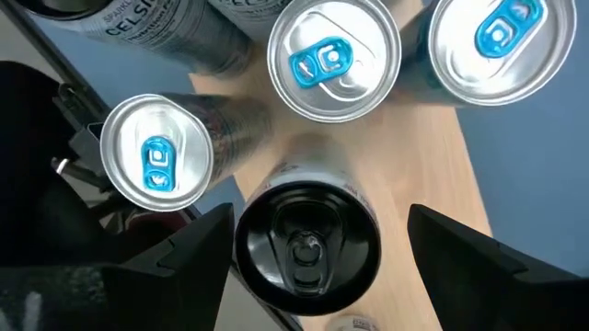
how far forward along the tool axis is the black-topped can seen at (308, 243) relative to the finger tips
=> 0.7 cm.
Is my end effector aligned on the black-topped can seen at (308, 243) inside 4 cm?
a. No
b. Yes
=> b
